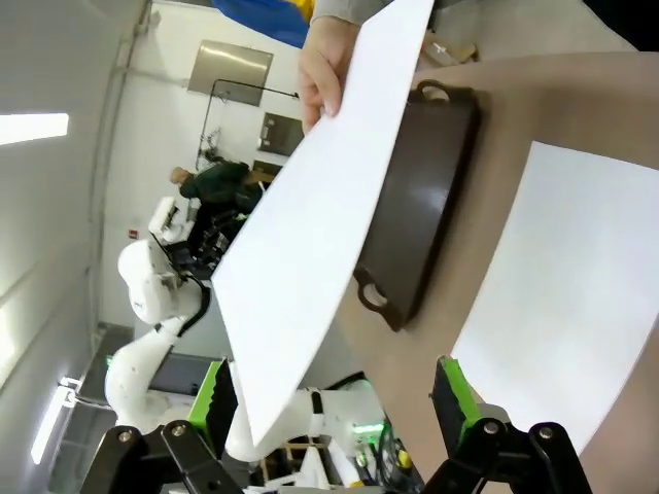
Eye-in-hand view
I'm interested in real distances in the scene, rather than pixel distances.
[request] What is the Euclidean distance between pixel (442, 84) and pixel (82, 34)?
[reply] 324 centimeters
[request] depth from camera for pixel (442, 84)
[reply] 52 centimeters
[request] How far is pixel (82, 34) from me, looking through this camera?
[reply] 221 centimeters
